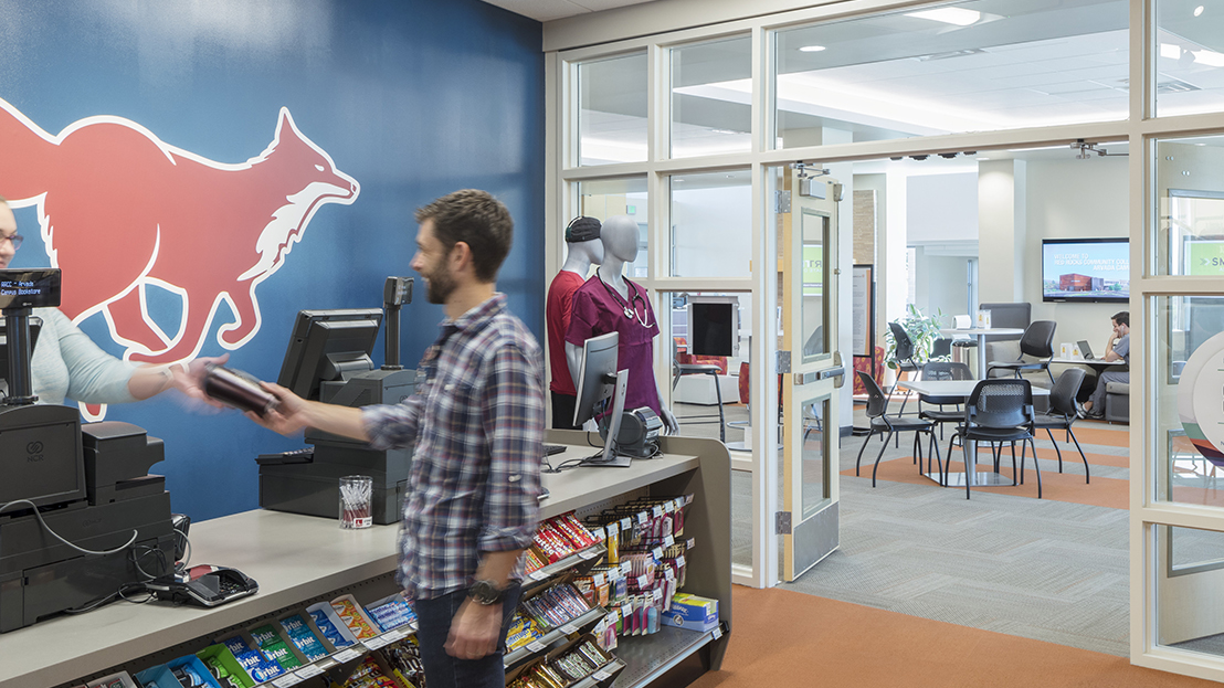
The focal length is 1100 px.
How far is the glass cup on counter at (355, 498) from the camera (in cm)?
295.5
